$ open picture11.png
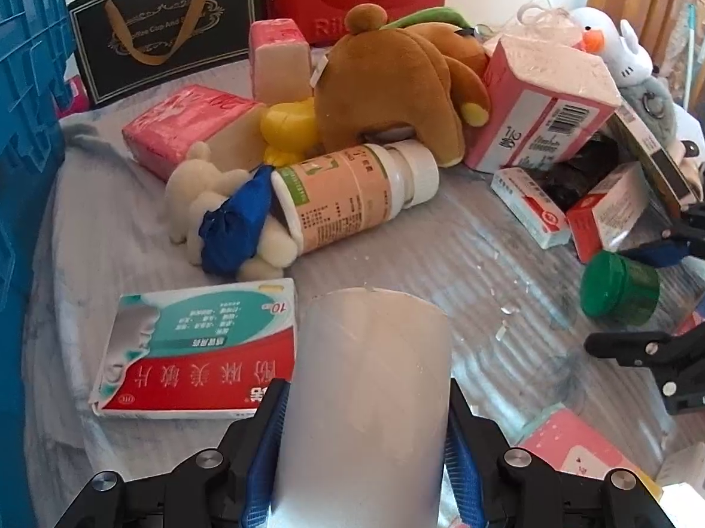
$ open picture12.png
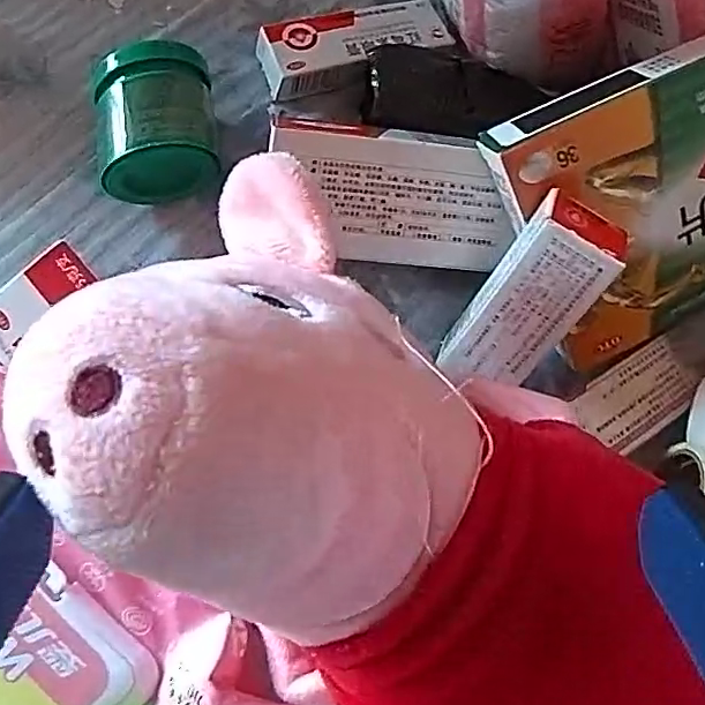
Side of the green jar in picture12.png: left.
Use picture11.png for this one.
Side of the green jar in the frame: right.
